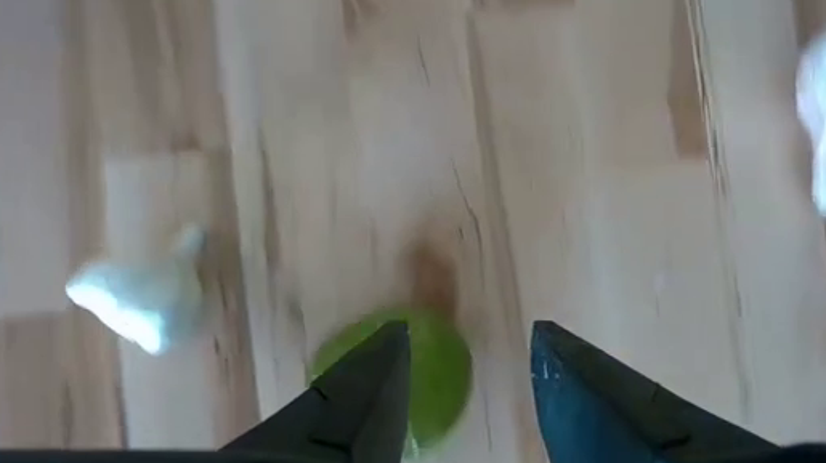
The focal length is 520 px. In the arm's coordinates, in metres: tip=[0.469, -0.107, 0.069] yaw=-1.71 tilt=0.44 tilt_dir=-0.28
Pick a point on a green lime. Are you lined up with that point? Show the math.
Green lime: pixel (441, 356)
Where the gripper would land: (445, 330)
Offset right in the image ≈ -0.002 m
Offset up in the image ≈ -0.008 m
Image right, in the arm's axes = (cos(yaw), sin(yaw)) = (cos(-1.71), sin(-1.71)) = (-0.139, -0.990)
Image up, in the arm's axes = (-sin(yaw), cos(yaw)) = (0.990, -0.139)
Move = offset right × image right + offset up × image up = -0.002 × (-0.139, -0.990) + (-0.008) × (0.990, -0.139) = (-0.008, 0.003) m
Target = tip + move = (0.469, -0.107) + (-0.008, 0.003) = (0.461, -0.104) m
Distance to move = √((-0.008)² + 0.003²) = 0.009 m
Lined up (within 0.02 m)? 0.009 < 0.02, so yes
